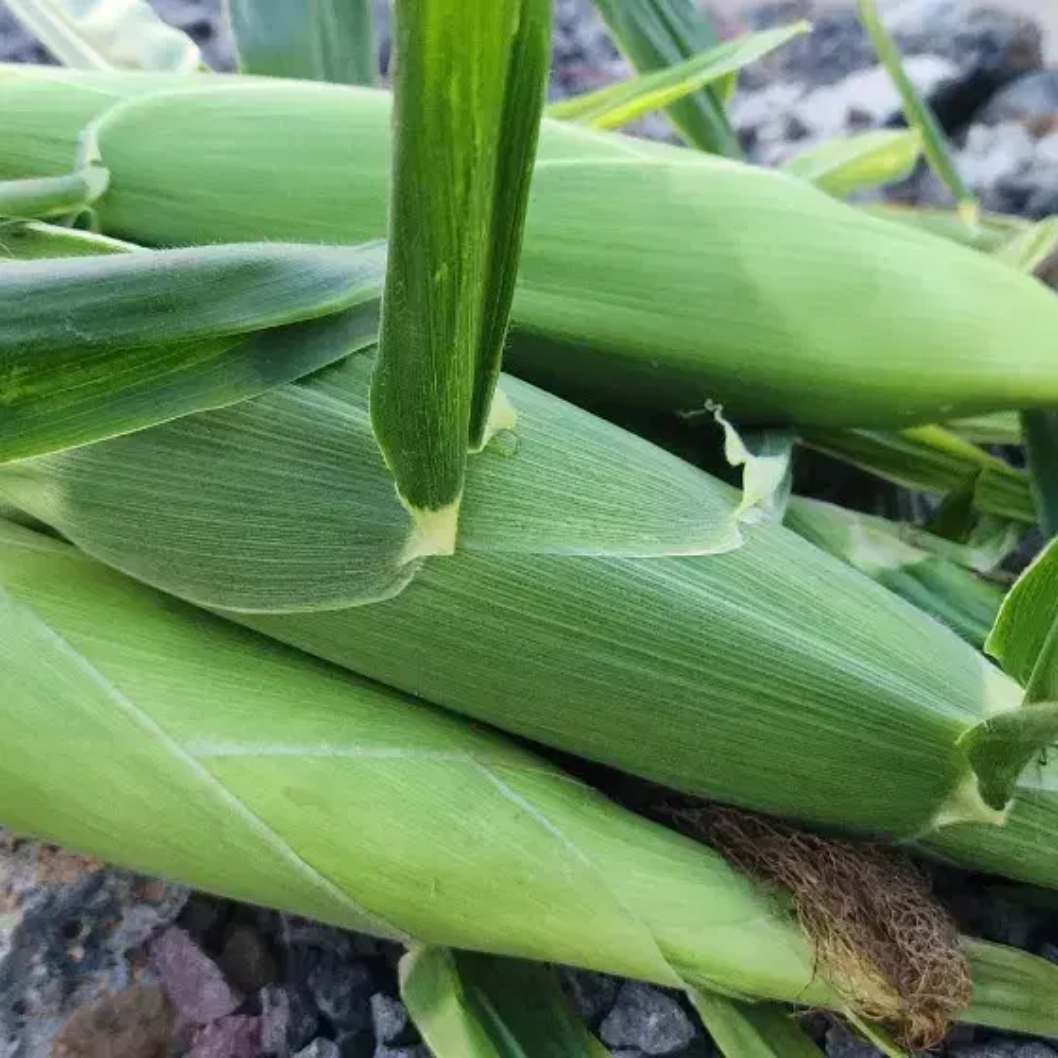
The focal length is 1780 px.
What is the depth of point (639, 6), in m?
0.470
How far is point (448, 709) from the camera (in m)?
0.345
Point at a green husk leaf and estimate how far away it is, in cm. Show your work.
Pixel: (671, 82)
Edges: (548, 116), (809, 27)
Size in the image = √((809 − 548)² + (116 − 27)²) = 276 px
Actual size ≈ 6.9 cm
Distance = focal length × actual size / size in the image = 1780 × 6.9 / 276 = 44.5 cm
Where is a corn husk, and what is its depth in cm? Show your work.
Pixel: (552, 599)
Edges: (16, 463), (1028, 750)
Size in the image = √((1028 − 16)² + (750 − 463)²) = 1052 px
Actual size ≈ 19.4 cm
Distance = focal length × actual size / size in the image = 1780 × 19.4 / 1052 = 32.8 cm
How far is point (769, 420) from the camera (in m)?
0.392
